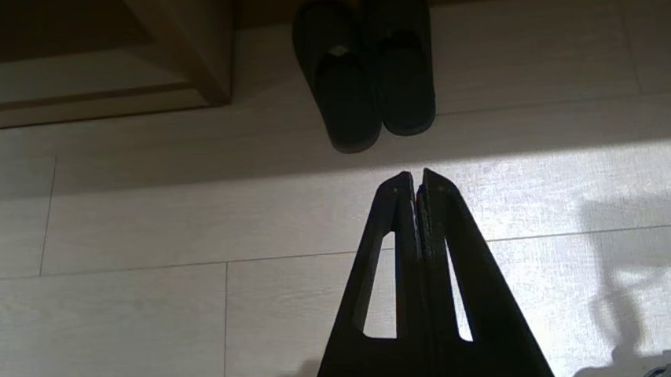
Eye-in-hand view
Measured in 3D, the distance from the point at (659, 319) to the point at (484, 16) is 502 mm.
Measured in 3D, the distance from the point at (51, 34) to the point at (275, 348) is 580 mm.
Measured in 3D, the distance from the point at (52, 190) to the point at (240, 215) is 307 mm.
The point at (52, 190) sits 818 mm from the camera.
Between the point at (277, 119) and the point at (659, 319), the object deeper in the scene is the point at (277, 119).
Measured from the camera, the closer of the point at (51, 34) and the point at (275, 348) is the point at (275, 348).
